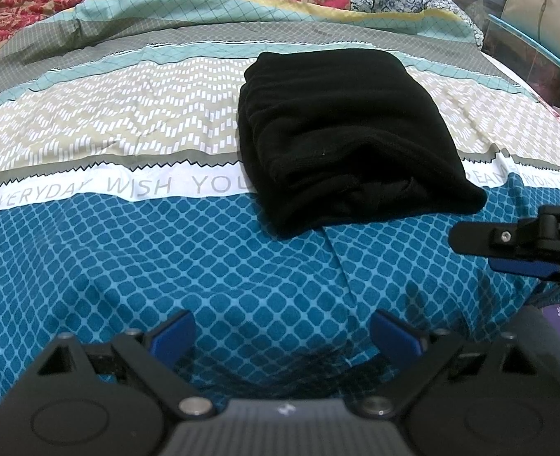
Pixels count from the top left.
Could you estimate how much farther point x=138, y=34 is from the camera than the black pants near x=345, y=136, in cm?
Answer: 31.5 cm.
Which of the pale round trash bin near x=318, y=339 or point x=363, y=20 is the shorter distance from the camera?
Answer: I can't tell, because I don't see any pale round trash bin.
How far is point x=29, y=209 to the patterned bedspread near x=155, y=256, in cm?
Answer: approx 15.3 cm
